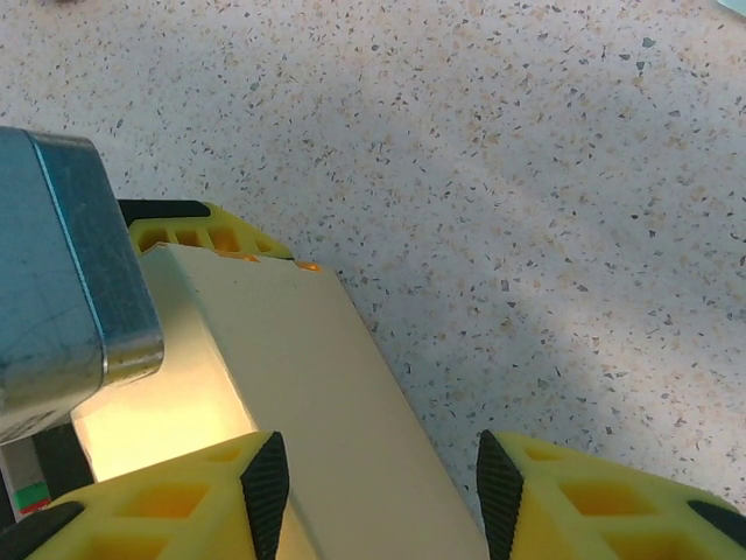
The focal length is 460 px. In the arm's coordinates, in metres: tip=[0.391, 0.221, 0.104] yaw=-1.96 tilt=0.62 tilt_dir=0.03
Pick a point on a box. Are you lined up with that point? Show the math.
Box: at (331, 397)
Where the gripper would land if it went straight down: (448, 392)
Gap right in the picture ~ -0.026 m
Gap up in the picture ~ 0.006 m
Picture right, in the arm's axes = (cos(yaw), sin(yaw)) = (cos(-1.96), sin(-1.96)) = (-0.379, -0.925)
Picture up, in the arm's axes = (-sin(yaw), cos(yaw)) = (0.925, -0.379)
Move = gap right * picture right + gap up * picture up = -0.026 * (-0.379, -0.925) + 0.006 * (0.925, -0.379) = (0.015, 0.022) m
New position = tip + move = (0.391, 0.221) + (0.015, 0.022) = (0.406, 0.243) m
Distance to move = sqrt(0.015**2 + 0.022**2) = 0.027 m
Lined up (within 0.02 m)? 0.027 >= 0.02, so no
